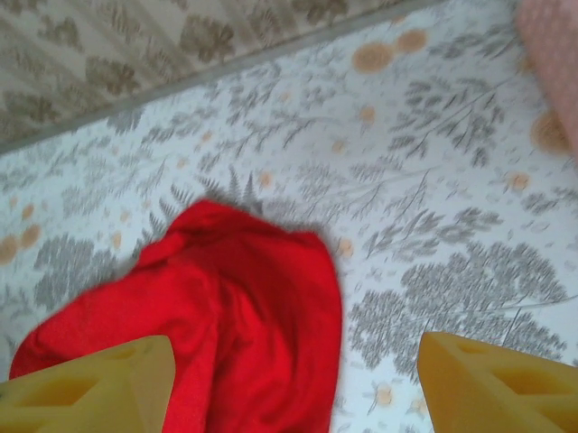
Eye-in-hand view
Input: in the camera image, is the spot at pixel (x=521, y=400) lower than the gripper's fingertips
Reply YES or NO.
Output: YES
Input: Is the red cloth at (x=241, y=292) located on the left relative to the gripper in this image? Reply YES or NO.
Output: YES
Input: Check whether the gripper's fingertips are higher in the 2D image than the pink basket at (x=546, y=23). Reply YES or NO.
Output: NO
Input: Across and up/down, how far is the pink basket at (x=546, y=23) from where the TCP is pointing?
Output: Right 0.19 m; up 0.09 m
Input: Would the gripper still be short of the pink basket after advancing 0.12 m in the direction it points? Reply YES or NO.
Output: YES
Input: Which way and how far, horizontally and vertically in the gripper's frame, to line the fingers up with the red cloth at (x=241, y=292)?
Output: Left 0.04 m; down 0.09 m
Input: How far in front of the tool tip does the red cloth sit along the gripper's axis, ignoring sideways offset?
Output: About 0.14 m
